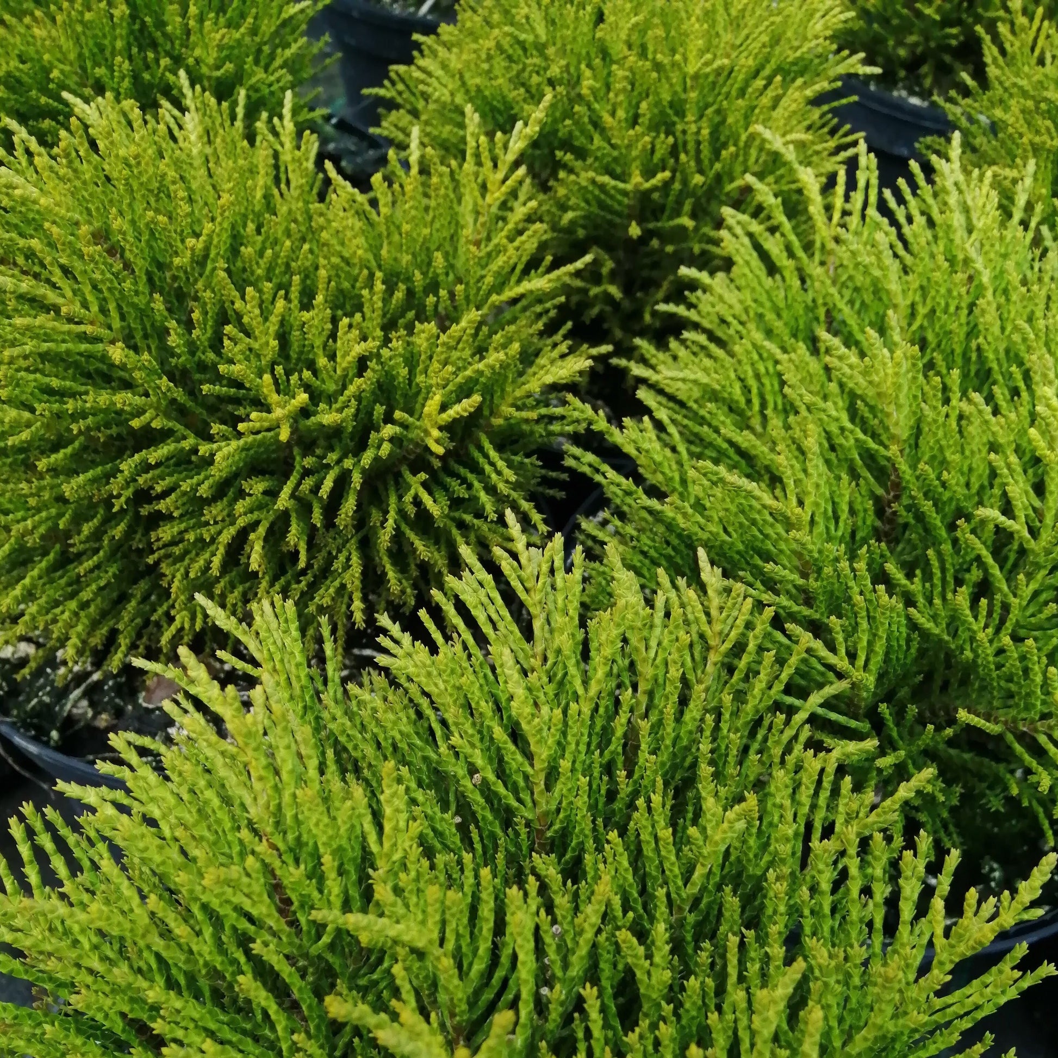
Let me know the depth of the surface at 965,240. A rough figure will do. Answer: 33 in.
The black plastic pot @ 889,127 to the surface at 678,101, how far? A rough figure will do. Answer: I'd say 15 in.
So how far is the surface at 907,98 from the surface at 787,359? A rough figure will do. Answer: My estimate is 21 in.
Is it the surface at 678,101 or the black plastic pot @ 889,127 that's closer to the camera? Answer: The surface at 678,101 sits closer.
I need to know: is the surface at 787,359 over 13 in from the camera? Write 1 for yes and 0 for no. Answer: 1
